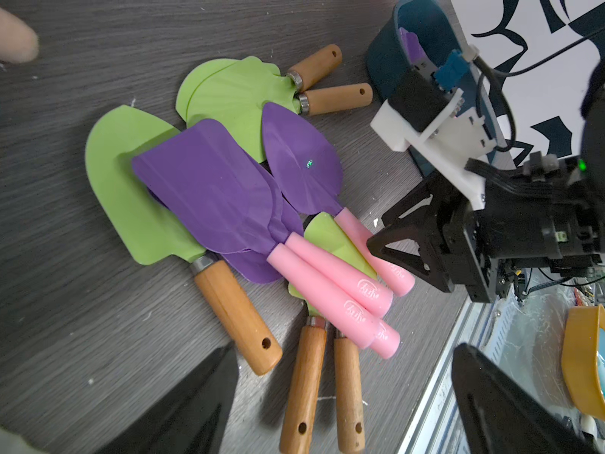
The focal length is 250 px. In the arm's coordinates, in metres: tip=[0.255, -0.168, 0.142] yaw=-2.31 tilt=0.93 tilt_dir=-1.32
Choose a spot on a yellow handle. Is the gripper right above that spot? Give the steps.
Yellow handle: pixel (226, 297)
Going straight down, the gripper lands at: (254, 330)
Gap right in the picture ≈ -0.019 m
Gap up in the picture ≈ 0.021 m
Picture right, in the arm's axes = (cos(yaw), sin(yaw)) = (cos(-2.31), sin(-2.31)) = (-0.674, -0.739)
Picture up, in the arm's axes = (-sin(yaw), cos(yaw)) = (0.739, -0.674)
Move = gap right × picture right + gap up × picture up = -0.019 × (-0.674, -0.739) + 0.021 × (0.739, -0.674) = (0.028, 0.000) m
Target = tip + move = (0.255, -0.168) + (0.028, 0.000) = (0.283, -0.168) m
Distance to move = √(0.028² + 0.000²) = 0.028 m
Lined up (within 0.02 m)? 0.028 ≥ 0.02, so no
